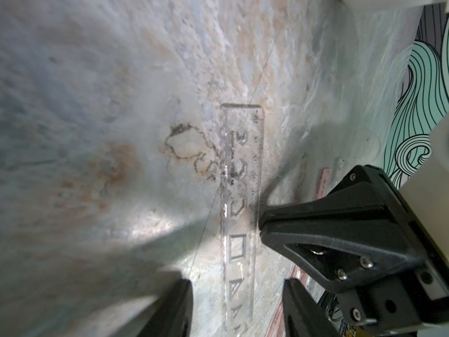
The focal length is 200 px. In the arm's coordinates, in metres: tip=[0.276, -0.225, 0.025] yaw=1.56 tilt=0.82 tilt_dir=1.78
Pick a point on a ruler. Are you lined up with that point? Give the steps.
Ruler: at (243, 116)
Going straight down, the gripper lands at: (209, 265)
Error right in the picture ≈ 0.025 m
Error up in the picture ≈ 0.074 m
Picture right, in the arm's axes = (cos(yaw), sin(yaw)) = (cos(1.56), sin(1.56)) = (0.011, 1.000)
Picture up, in the arm's axes = (-sin(yaw), cos(yaw)) = (-1.000, 0.011)
Move = error right × picture right + error up × picture up = 0.025 × (0.011, 1.000) + 0.074 × (-1.000, 0.011) = (-0.074, 0.026) m
New position = tip + move = (0.276, -0.225) + (-0.074, 0.026) = (0.202, -0.199) m
Distance to move = √((-0.074)² + 0.026²) = 0.078 m
Lined up (within 0.02 m)? 0.078 ≥ 0.02, so no
